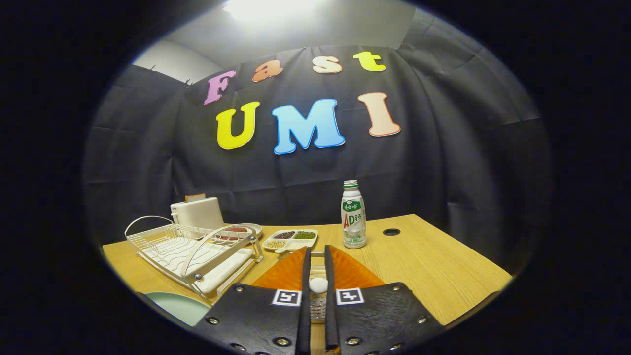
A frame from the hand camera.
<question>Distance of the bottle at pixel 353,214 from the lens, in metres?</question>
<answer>0.368</answer>
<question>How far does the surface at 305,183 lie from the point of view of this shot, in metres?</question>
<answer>0.733</answer>
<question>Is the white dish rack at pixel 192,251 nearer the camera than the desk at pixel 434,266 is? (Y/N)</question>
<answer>N</answer>
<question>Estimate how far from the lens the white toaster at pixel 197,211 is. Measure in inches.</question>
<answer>18.3</answer>
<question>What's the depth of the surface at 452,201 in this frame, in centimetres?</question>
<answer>56.0</answer>
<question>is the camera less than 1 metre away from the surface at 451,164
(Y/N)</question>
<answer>Y</answer>
